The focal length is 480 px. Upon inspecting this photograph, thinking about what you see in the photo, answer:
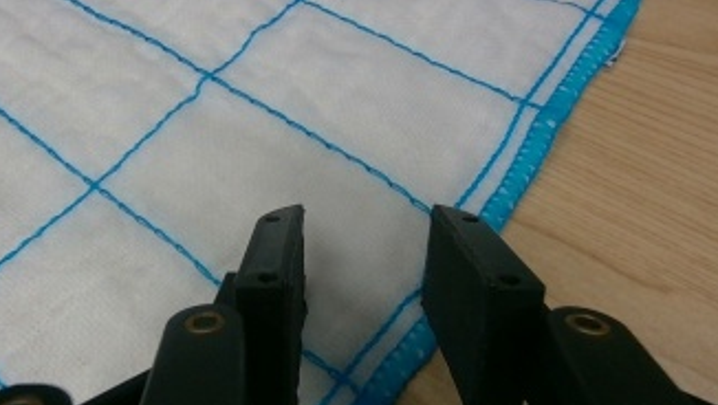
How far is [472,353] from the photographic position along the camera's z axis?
0.074 m

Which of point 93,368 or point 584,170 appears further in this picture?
point 584,170

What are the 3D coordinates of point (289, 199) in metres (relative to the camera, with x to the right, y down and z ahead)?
(-0.018, -0.001, 0.125)

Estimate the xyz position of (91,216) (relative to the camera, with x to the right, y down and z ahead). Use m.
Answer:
(-0.069, 0.004, 0.119)

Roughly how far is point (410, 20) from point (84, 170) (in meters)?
0.111

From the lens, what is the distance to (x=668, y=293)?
0.385 feet

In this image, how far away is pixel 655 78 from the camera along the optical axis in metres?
0.154

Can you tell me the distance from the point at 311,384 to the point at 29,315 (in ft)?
0.222

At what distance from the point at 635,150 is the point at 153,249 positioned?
0.433 feet

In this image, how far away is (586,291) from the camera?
0.116 meters

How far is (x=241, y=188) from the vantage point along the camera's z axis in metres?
0.126

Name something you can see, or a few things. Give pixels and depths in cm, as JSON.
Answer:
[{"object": "flat cloth", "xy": [128, 104], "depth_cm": 13.8}]

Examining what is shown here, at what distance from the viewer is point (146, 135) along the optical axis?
0.132 metres

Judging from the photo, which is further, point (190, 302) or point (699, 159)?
point (699, 159)

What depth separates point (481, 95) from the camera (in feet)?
0.482

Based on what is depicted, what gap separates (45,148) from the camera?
12.9cm

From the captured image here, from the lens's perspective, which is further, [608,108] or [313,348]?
[608,108]
